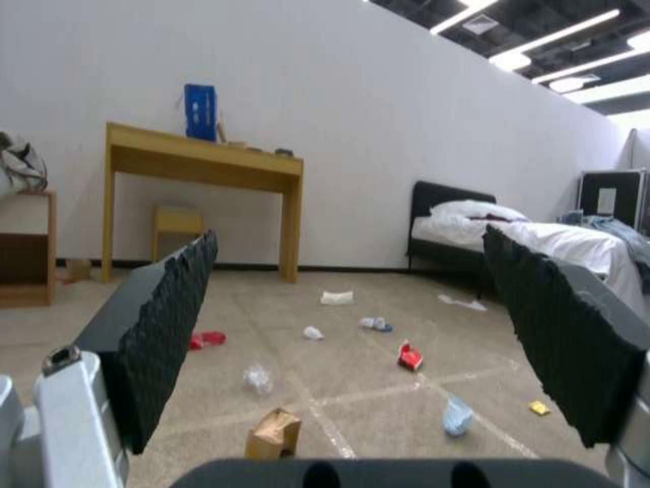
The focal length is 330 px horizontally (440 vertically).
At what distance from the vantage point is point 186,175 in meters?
2.666

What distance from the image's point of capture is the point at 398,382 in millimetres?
1344

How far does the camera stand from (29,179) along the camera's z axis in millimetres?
1592

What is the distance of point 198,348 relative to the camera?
1.416 m

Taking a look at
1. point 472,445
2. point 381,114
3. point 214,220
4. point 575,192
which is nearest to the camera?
point 472,445

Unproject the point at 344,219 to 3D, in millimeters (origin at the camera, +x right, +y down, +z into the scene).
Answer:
(186, -188, 3433)

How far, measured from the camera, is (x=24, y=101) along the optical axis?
2.234 metres

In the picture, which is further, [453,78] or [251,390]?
[453,78]

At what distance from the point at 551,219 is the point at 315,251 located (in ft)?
12.966

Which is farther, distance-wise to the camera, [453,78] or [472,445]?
[453,78]

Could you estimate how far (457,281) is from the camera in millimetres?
3697

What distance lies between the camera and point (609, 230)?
7.687 feet

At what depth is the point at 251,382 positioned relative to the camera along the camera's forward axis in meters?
1.158

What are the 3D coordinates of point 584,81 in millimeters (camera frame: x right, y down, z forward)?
(5850, -2758, 7429)

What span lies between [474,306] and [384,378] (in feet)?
5.383

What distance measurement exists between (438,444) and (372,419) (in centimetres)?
21.0

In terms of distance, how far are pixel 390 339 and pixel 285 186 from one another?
1.575m

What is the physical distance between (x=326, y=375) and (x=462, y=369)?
67.0 centimetres

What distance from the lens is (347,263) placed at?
136.90 inches

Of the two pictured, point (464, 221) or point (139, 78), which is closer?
point (139, 78)

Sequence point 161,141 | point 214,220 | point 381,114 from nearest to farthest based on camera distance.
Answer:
point 161,141, point 214,220, point 381,114

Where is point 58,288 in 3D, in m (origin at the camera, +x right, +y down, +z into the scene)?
(-1.606, 0.200, 1.956)

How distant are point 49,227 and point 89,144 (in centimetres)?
95.9
